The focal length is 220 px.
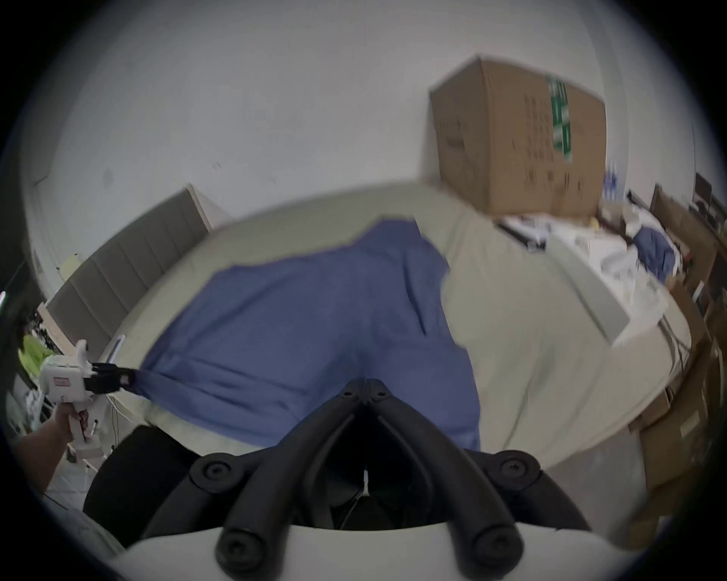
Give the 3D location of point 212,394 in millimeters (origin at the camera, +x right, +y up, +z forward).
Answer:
(-240, -164, 262)

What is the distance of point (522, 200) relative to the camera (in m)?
0.506

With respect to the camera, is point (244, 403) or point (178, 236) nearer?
point (244, 403)

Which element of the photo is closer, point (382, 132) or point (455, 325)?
point (455, 325)

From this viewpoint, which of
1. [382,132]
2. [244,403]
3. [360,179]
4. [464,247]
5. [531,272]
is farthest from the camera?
[360,179]

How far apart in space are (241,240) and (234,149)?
2.147ft

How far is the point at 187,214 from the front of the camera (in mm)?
1008

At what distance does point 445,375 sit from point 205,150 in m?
1.573

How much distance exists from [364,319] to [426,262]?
17.6 cm

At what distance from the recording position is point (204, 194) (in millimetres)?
1079

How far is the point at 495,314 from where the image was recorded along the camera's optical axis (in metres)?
0.294

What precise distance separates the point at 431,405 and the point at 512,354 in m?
0.135

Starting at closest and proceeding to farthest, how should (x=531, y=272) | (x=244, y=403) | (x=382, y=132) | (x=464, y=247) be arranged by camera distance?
1. (x=244, y=403)
2. (x=531, y=272)
3. (x=464, y=247)
4. (x=382, y=132)

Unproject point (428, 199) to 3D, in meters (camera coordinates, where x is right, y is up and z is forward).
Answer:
(0.240, 0.339, 0.731)

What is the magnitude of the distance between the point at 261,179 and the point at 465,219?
1.109 meters

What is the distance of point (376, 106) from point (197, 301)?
112.8 centimetres

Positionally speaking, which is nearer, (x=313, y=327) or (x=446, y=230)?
(x=313, y=327)

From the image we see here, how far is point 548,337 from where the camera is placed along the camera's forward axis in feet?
0.775

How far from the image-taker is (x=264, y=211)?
115.3 centimetres

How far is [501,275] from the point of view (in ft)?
1.163

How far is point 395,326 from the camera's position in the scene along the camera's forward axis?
0.314 m

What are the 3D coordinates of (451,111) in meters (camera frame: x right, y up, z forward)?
(0.338, 0.685, 0.590)

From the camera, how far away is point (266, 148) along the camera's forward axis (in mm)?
938
